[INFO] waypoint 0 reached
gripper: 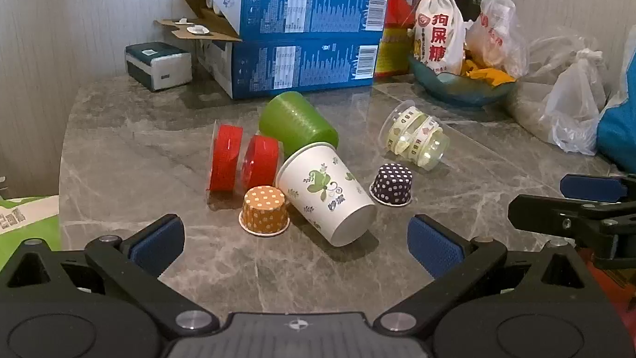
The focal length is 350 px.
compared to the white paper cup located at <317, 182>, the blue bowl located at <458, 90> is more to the right in this shot.
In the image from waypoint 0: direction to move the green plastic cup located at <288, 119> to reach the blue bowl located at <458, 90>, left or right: right
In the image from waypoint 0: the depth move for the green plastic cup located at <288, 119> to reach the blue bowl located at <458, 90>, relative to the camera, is farther
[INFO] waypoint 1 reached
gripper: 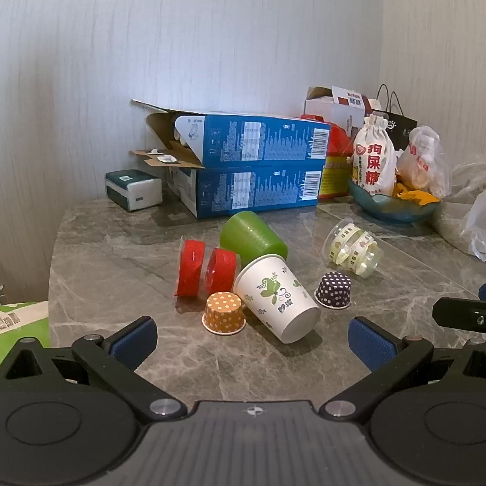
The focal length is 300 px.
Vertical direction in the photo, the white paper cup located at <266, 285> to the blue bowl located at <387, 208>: up.
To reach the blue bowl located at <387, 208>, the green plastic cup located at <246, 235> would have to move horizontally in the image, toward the right.
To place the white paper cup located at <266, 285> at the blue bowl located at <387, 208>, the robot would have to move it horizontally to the right in the image.
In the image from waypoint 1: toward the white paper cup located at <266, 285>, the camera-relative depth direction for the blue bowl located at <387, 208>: closer
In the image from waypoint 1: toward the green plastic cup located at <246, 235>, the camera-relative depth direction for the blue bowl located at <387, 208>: closer
